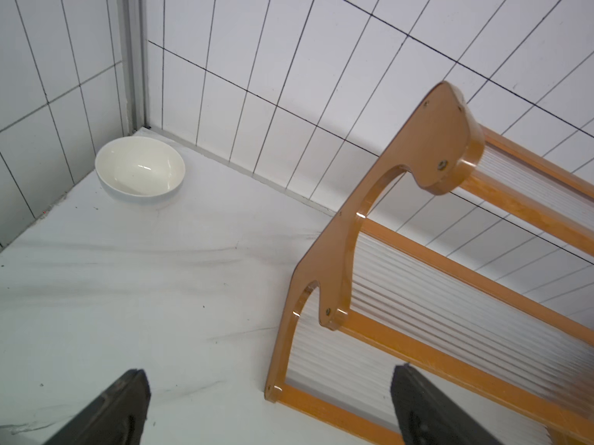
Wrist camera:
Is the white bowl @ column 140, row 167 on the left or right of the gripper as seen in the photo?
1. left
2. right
1
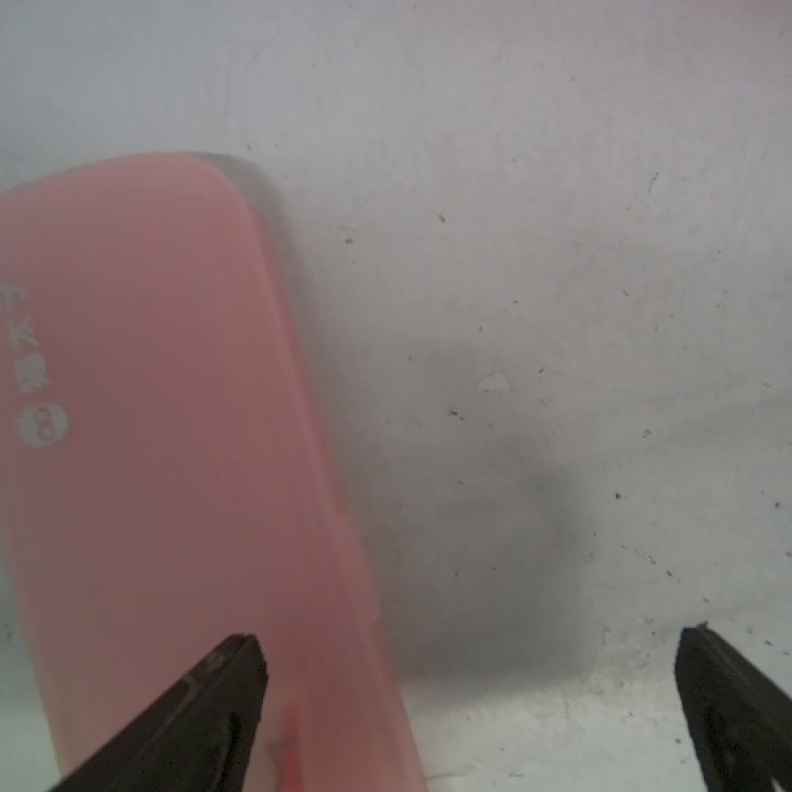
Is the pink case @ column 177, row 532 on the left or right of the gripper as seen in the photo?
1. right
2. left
2
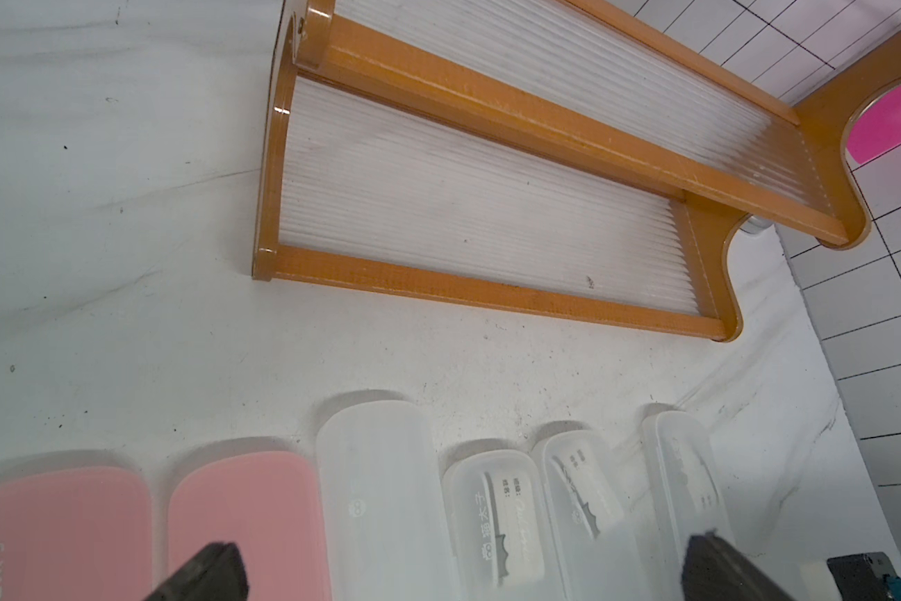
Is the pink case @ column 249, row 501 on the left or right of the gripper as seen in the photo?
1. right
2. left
2
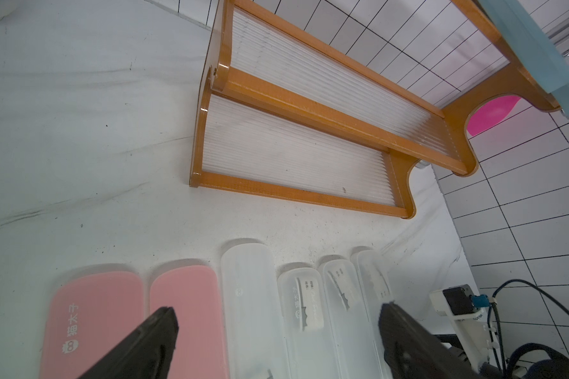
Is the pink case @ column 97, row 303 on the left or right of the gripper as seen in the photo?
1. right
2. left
2
